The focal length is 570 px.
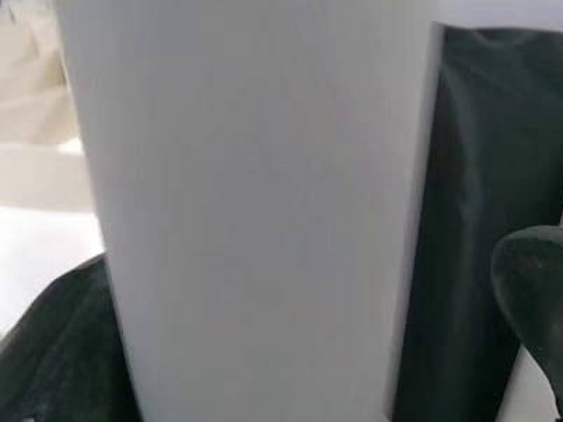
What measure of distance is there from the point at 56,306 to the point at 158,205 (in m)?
0.02

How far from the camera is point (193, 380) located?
6.4 cm

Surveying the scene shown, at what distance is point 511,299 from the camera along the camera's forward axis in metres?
0.10

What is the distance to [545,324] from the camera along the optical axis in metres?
0.08

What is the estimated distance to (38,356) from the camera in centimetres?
6.1

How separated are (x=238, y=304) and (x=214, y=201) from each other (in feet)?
0.04

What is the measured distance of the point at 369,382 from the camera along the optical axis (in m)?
0.07

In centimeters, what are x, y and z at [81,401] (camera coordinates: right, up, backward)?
(-2.2, -2.1, -6.2)

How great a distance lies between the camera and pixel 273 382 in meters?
0.06

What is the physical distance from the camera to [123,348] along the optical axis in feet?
0.23

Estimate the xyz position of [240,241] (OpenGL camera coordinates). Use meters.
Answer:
(-0.004, -0.003, -0.056)

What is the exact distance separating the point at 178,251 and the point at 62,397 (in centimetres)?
2.0

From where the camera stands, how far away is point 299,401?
0.206 ft
